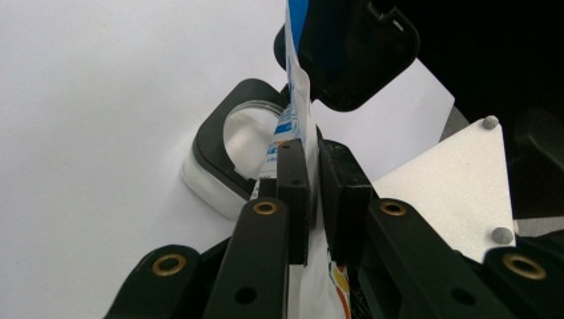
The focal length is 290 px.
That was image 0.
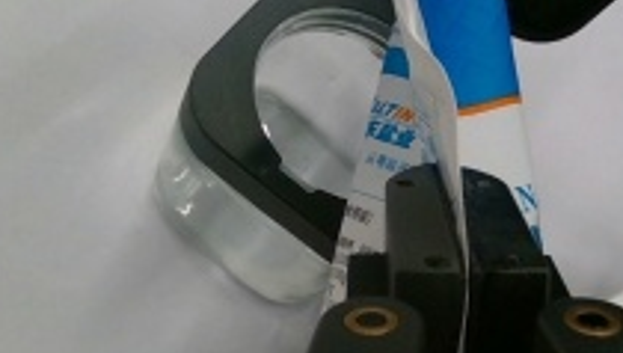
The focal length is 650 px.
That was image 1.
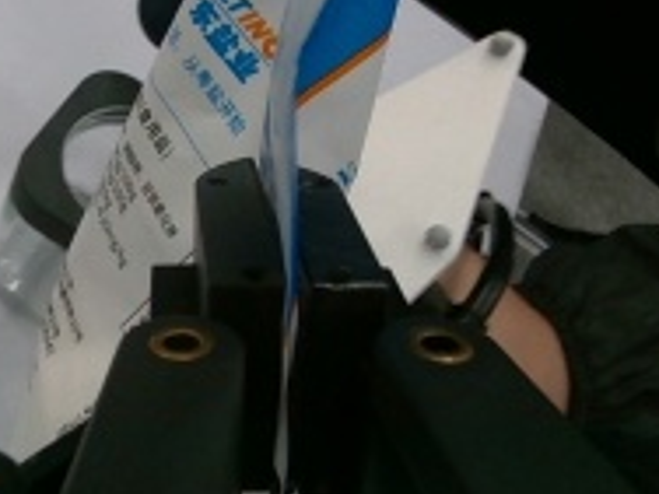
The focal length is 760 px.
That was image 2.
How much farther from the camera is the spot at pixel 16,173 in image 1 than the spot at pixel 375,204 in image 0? 0.143m
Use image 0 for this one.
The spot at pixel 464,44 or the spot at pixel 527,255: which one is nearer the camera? the spot at pixel 527,255
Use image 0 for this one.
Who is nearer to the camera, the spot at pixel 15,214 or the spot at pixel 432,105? the spot at pixel 15,214
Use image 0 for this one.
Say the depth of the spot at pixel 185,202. 0.232m
